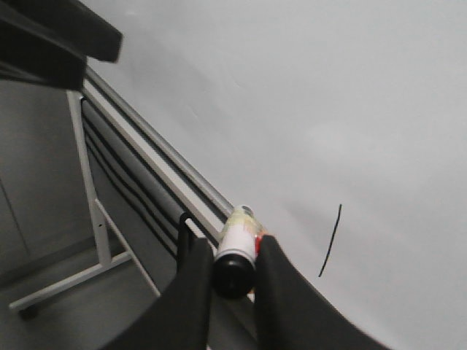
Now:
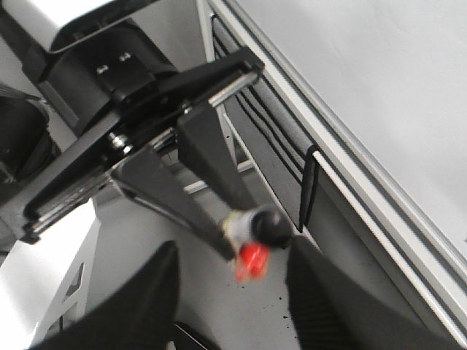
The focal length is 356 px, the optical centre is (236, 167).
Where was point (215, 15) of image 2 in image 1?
[84, 98]
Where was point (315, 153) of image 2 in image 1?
[187, 221]
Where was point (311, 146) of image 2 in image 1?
[183, 213]
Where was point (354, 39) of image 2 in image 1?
[209, 101]
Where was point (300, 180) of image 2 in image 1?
[175, 253]
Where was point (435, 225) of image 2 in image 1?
hidden
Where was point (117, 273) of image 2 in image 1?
out of view
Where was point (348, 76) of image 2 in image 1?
[208, 135]
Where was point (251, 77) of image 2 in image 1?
moved
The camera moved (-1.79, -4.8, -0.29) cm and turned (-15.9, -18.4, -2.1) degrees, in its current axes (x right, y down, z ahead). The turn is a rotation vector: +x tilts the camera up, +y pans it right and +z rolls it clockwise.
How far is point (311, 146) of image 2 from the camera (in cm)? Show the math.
Same point in image 1: (183, 213)
Lens distortion: small
Without the rotation = (183, 213) rotated by (15.9, 18.4, 2.1) degrees = (299, 113)
Parallax in y = 113 − 146 = -33 px
Pixels from centre = 113 − 167 = -54 px
Depth = (focal length × move down − pixels from centre × move ahead) / parallax = (356 × (-4.8) − (-54) × (-0.29)) / (-33) = (-1708.8 − 15.66) / (-33) = -1724.46 / (-33) = 52.3 cm
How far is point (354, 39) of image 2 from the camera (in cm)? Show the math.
Same point in image 1: (209, 101)
Lens distortion: small
Without the rotation = (209, 101) rotated by (15.9, 18.4, 2.1) degrees = (334, -13)
Parallax in y = -13 − 39 = -52 px
Pixels from centre = -13 − 167 = -180 px
Depth = (focal length × move down − pixels from centre × move ahead) / parallax = (356 × (-4.8) − (-180) × (-0.29)) / (-52) = (-1708.8 − 52.2) / (-52) = -1761 / (-52) = 33.9 cm
